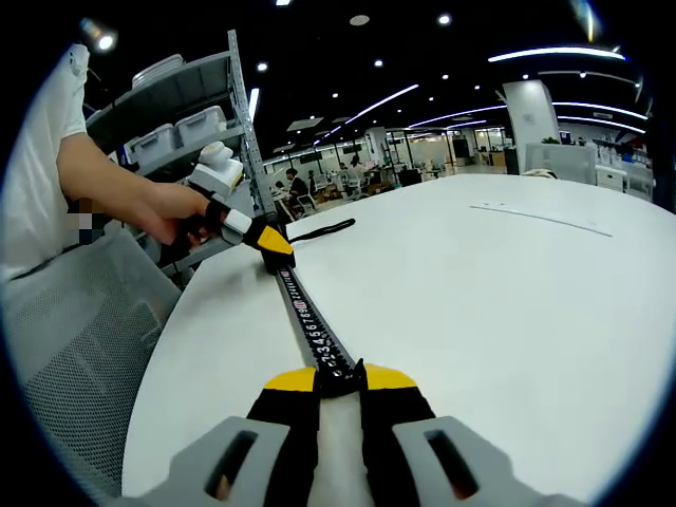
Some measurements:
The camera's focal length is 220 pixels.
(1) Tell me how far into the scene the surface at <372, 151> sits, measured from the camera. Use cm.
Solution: about 551.8 centimetres
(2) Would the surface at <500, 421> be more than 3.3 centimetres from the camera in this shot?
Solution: yes
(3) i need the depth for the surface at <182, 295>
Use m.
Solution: about 0.346 metres
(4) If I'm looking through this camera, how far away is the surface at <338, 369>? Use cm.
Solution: about 11.3 centimetres
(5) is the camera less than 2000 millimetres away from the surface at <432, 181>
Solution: yes
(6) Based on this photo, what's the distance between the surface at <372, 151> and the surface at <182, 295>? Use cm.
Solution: about 610.3 centimetres
